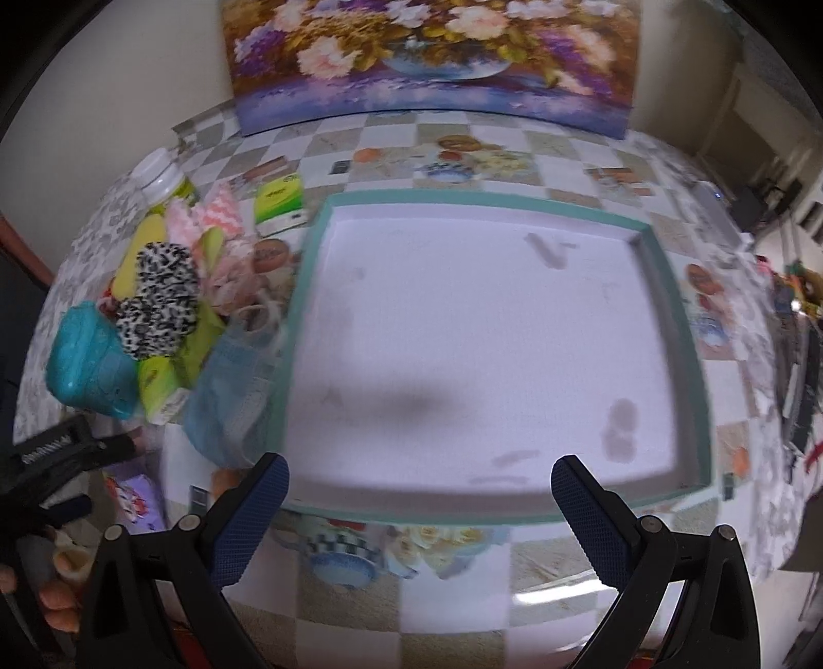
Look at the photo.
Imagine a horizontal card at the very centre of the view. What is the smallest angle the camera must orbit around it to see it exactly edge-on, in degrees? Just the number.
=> 65
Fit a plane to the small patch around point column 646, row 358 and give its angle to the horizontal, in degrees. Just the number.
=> 0
